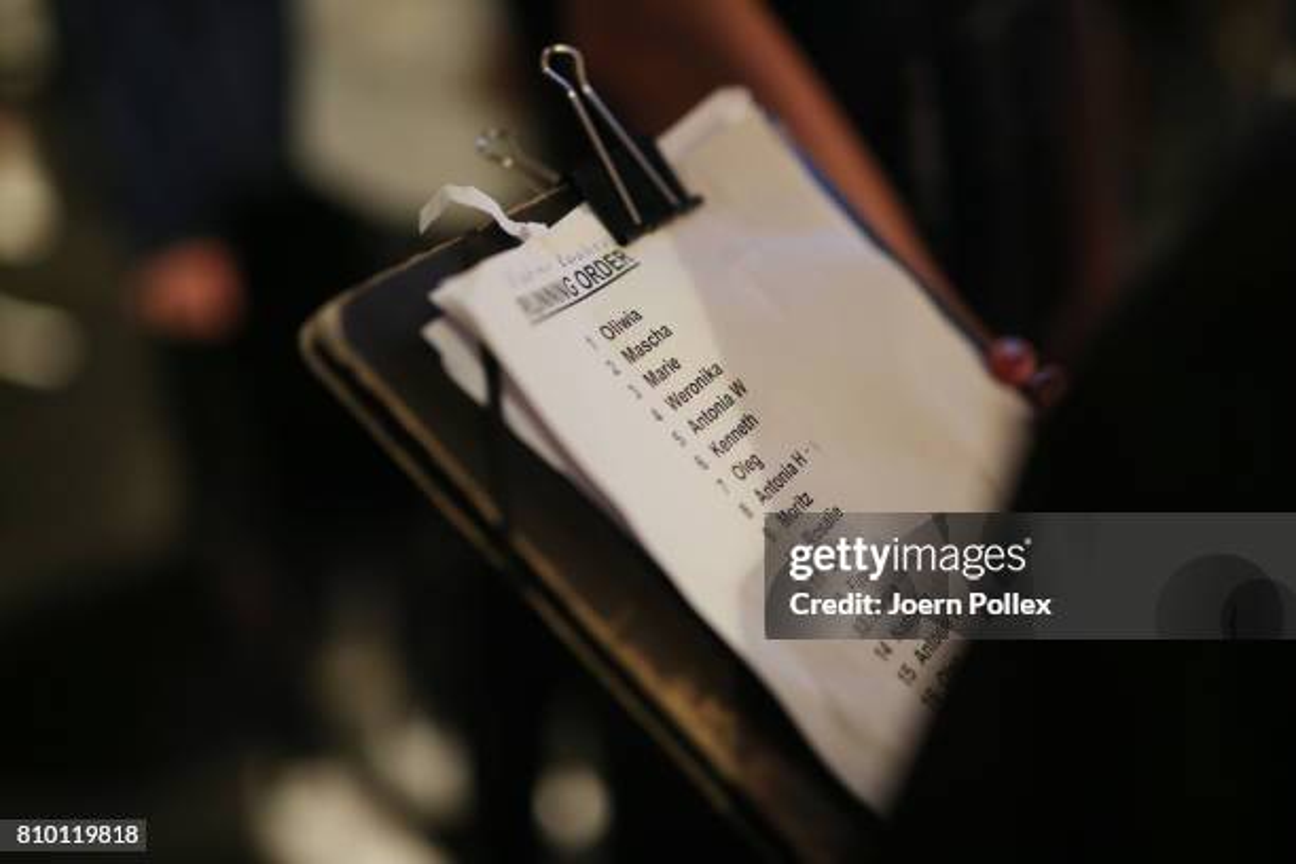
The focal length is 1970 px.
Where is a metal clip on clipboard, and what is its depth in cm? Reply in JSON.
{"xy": [619, 159], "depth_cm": 64.4}
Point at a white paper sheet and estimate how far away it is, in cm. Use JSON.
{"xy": [752, 403], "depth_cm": 62.2}
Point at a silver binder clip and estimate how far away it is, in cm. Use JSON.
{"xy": [594, 136], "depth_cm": 64.5}
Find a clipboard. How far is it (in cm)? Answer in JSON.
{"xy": [581, 560], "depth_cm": 60.9}
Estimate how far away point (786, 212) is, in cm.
69.7
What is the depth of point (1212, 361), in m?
0.502
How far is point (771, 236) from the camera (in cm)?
68.0
